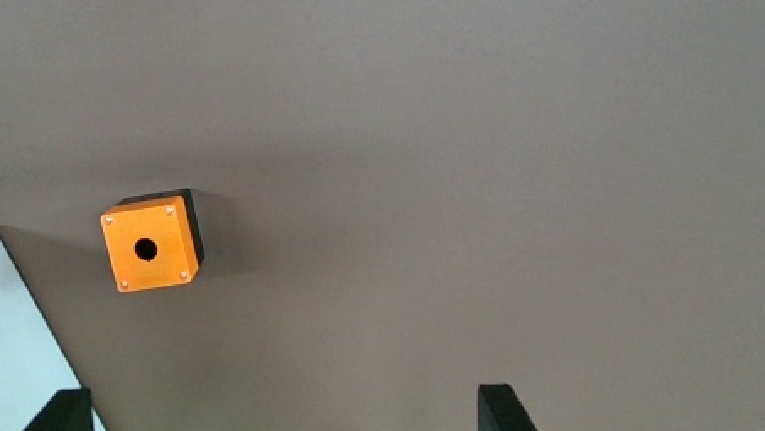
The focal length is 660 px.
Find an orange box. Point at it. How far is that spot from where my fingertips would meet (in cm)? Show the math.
Where the fingertips would meet: at (286, 398), depth ≈ 16.4 cm
Orange box: at (151, 232), depth ≈ 60.5 cm
Forward = object depth − fingertip depth = 60.5 − 16.4 = 44.1 cm
Right of the fingertips ≈ -15.5 cm
Down from the fingertips ≈ 0.7 cm
Straight-line distance = √(forward² + right² + down²) = √(44.1² + (-15.5)² + 0.7²) = 46.7 cm
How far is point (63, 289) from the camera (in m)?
0.685
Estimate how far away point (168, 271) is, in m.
0.612
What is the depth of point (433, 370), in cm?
69.3
